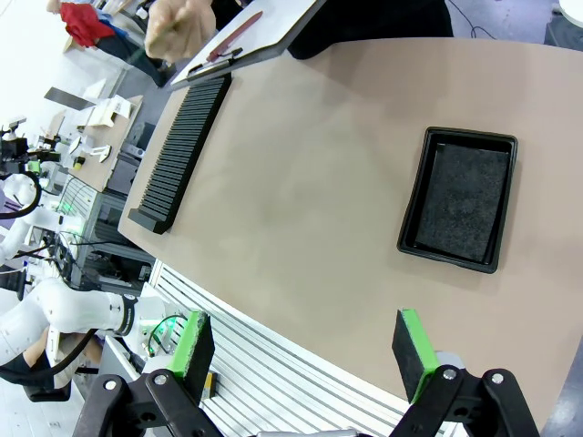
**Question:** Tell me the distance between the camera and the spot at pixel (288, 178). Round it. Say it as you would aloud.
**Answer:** Sixty-two centimetres.

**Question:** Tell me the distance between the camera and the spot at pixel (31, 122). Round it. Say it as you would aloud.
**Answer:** Two hundred ninety-four centimetres.

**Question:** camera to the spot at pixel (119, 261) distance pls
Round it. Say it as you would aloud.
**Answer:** Two hundred thirty-one centimetres.

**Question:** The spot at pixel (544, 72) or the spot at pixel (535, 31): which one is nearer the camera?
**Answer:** The spot at pixel (544, 72).

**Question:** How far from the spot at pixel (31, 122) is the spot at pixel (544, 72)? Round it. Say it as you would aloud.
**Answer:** Four hundred fifty-one centimetres.

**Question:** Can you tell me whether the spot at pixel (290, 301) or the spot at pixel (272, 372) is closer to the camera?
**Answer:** The spot at pixel (290, 301).

